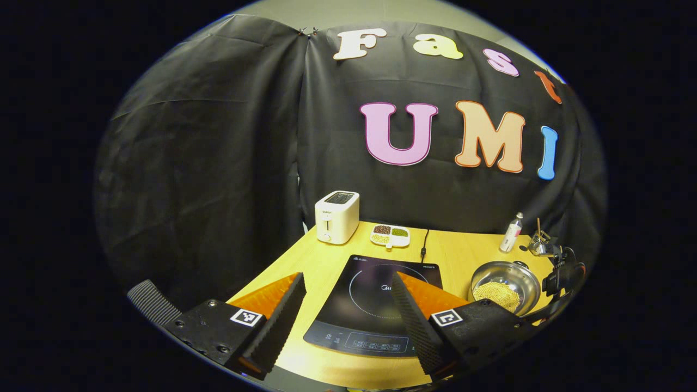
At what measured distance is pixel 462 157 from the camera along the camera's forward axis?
56.6cm

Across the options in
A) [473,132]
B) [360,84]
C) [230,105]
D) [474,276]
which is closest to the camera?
[474,276]

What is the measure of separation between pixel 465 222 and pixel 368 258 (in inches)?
19.21

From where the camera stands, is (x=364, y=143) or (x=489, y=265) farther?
(x=364, y=143)

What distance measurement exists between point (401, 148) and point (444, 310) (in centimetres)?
68.0

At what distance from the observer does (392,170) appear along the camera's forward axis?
70.3 cm

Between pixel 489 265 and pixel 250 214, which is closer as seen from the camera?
pixel 489 265

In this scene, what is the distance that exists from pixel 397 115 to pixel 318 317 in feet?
2.61

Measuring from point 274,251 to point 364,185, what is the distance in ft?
1.91

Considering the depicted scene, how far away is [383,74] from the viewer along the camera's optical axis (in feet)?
1.85

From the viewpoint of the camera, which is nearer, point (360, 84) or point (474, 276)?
point (474, 276)

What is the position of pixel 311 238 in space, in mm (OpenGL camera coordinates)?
(-151, -174, -670)

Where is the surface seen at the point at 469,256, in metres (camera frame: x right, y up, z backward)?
(0.436, -0.234, -0.492)

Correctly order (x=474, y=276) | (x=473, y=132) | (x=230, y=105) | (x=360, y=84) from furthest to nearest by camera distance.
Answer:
(x=360, y=84)
(x=473, y=132)
(x=230, y=105)
(x=474, y=276)

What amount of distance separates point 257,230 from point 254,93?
2.166 ft

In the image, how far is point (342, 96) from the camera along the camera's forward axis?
66.7 centimetres

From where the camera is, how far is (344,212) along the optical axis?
1.948ft

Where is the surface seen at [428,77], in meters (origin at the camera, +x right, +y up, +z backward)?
(0.333, 0.581, -0.499)

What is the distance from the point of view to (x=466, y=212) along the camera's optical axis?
24.89 inches

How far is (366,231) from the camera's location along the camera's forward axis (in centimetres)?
72.7

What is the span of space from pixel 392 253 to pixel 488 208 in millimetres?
487

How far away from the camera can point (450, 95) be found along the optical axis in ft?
1.62

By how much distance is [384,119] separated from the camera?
63.9cm
